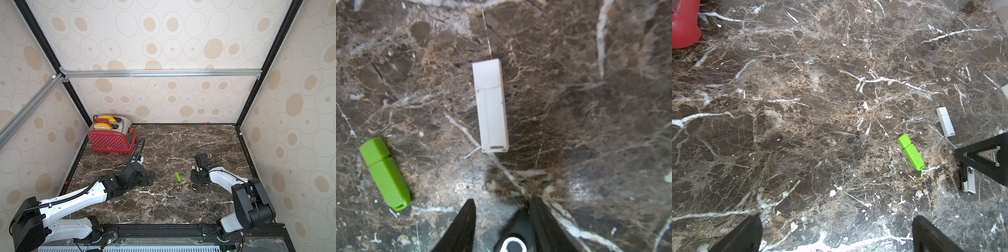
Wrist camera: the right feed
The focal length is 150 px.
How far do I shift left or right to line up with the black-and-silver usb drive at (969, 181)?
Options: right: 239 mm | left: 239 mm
right: 239 mm
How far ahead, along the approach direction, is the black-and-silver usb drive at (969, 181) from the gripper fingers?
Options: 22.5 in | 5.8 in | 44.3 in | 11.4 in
5.8 in
